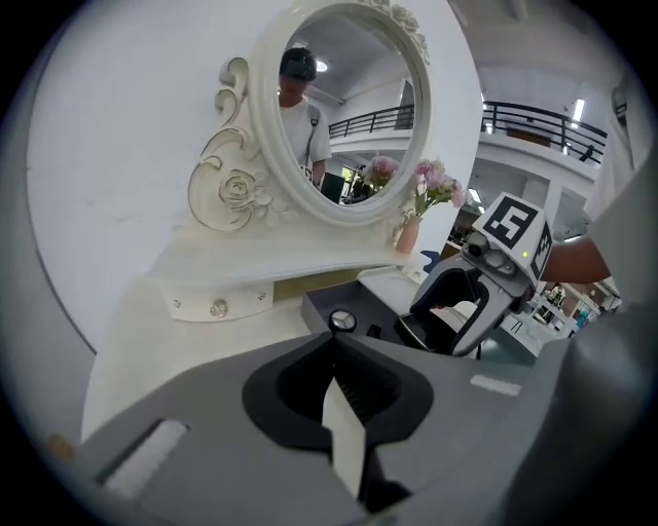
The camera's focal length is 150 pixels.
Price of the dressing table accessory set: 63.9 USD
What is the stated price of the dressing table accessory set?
63.9 USD

How do the point at <220, 248> and the box @ <331, 301> compare, which is closer to the camera?
the point at <220, 248>

I want to know how far the point at <261, 147> is from the camera. Use inches.
8.5 inches

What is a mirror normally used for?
Viewing one's reflection.

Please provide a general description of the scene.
The photo is a wide-angle view over a gripper facing a pale dressing table with ornate carved decoration. A second gripper bearing a black-and-white marker is visible on the right. Beyond the table is a large indoor space with an upper level and bright ceiling lights.

Based on this photo, what's the distance between the point at <245, 325> and the box @ <331, 301> (inches)?
6.3 inches

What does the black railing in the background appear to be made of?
The black railing appears to be made of metal.

What depth does the camera see the point at <369, 344> at (inches)?
3.2 inches

